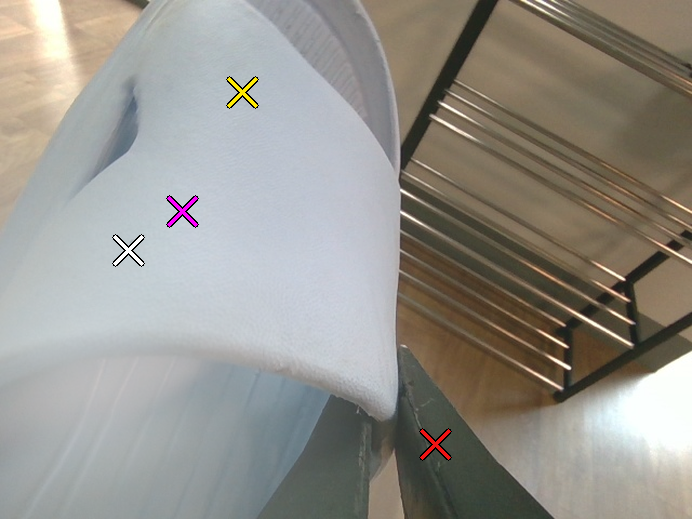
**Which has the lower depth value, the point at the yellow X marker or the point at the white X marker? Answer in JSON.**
{"answer": "point at the white X marker"}

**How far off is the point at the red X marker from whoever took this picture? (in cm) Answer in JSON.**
{"answer_cm": 6.8}

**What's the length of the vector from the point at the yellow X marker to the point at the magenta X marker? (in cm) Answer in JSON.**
{"answer_cm": 3.1}

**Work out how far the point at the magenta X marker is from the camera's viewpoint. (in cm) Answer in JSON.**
{"answer_cm": 6.4}

